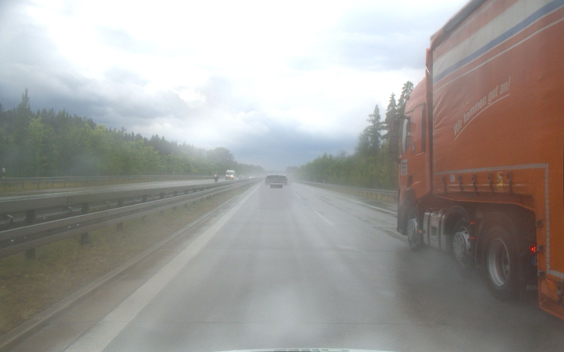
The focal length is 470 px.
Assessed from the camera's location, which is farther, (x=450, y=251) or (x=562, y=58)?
(x=450, y=251)

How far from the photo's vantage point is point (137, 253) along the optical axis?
897 centimetres

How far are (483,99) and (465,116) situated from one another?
70 cm

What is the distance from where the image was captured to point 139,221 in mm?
13229

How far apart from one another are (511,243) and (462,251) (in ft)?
5.09

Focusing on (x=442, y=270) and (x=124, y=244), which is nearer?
(x=442, y=270)

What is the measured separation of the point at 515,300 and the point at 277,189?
2141 cm

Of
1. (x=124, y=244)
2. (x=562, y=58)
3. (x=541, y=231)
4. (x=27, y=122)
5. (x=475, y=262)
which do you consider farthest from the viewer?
(x=27, y=122)

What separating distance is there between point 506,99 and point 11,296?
20.9ft

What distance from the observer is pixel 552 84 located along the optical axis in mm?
5065

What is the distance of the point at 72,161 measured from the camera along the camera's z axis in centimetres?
4408

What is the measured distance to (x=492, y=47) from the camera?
249 inches

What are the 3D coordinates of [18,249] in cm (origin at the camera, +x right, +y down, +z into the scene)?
(-338, 92, 599)

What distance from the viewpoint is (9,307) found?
512 centimetres

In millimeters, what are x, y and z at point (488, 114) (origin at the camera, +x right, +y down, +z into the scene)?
(2740, -757, 6441)

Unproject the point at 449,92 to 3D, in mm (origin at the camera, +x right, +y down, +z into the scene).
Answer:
(2724, -1290, 7913)

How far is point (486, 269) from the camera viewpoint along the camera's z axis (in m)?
5.91

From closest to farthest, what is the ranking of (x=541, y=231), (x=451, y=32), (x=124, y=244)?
1. (x=541, y=231)
2. (x=451, y=32)
3. (x=124, y=244)

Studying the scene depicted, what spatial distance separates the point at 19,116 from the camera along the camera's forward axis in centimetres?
3513

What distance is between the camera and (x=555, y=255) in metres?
4.79

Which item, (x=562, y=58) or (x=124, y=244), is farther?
(x=124, y=244)

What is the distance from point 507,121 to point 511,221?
3.91 feet

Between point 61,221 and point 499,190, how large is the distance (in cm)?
720
